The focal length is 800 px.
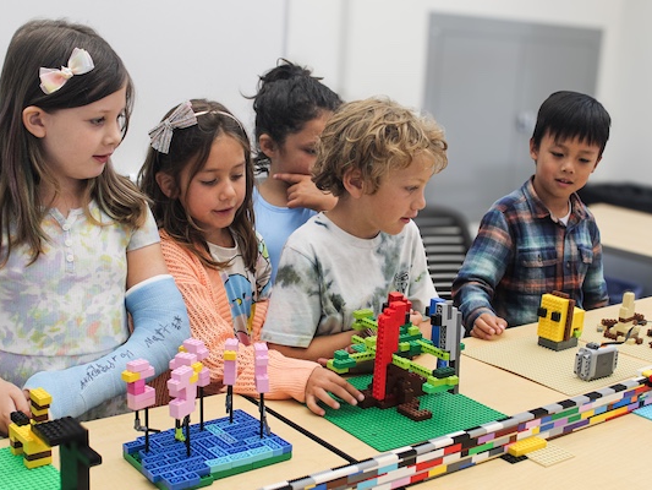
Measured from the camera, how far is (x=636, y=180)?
5064 millimetres

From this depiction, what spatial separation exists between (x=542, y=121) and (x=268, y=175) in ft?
2.47

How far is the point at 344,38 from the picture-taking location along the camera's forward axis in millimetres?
3638

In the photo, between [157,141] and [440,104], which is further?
[440,104]

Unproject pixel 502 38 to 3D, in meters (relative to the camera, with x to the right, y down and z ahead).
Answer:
(0.94, -1.10, 4.29)

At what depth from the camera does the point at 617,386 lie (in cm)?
153

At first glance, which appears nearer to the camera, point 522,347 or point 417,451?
point 417,451

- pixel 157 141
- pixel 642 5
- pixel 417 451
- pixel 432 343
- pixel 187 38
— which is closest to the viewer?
pixel 417 451

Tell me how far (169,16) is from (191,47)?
0.44 ft

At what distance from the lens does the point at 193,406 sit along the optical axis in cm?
117

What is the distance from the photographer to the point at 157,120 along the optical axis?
114 inches

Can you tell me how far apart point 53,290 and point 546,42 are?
3.68 meters

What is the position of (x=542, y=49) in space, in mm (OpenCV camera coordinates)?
(1214, -1094, 4487)

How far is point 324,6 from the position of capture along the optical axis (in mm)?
3494

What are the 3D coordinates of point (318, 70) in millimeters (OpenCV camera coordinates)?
(-33, -775, 3549)

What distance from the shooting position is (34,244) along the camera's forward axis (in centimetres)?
147

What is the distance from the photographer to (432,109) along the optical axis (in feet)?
13.5

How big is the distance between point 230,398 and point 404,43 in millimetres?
2900

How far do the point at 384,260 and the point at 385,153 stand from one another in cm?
25

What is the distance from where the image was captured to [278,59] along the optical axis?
2905 mm

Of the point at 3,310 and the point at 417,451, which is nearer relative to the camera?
the point at 417,451

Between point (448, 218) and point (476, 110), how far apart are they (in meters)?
1.62

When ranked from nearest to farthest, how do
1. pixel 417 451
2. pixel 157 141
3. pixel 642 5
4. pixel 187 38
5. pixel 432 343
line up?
1. pixel 417 451
2. pixel 432 343
3. pixel 157 141
4. pixel 187 38
5. pixel 642 5
